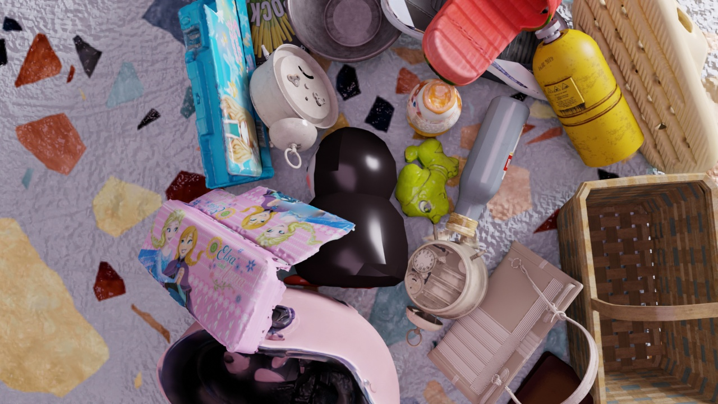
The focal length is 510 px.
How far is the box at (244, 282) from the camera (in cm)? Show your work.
Opposite edges: (323, 210), (219, 342)
True size ≈ 16.9 cm
Apparent size = √((323 - 219)² + (342 - 210)²) = 168 px
Depth = focal length × true size / apparent size = 510 × 16.9 / 168 = 51.3 cm
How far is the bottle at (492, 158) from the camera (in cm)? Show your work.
Opposite edges: (515, 97), (458, 234)
True size ≈ 17.2 cm
Apparent size = √((515 - 458)² + (234 - 97)²) = 148 px
Depth = focal length × true size / apparent size = 510 × 17.2 / 148 = 59.3 cm
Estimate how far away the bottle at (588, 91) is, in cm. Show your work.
Opposite edges: (546, 25), (621, 161)
True size ≈ 17.2 cm
Apparent size = √((621 - 546)² + (161 - 25)²) = 155 px
Depth = focal length × true size / apparent size = 510 × 17.2 / 155 = 56.6 cm
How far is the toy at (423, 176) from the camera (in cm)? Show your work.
Opposite edges: (435, 138), (418, 216)
True size ≈ 9.7 cm
Apparent size = √((435 - 418)² + (216 - 138)²) = 80 px
Depth = focal length × true size / apparent size = 510 × 9.7 / 80 = 61.8 cm
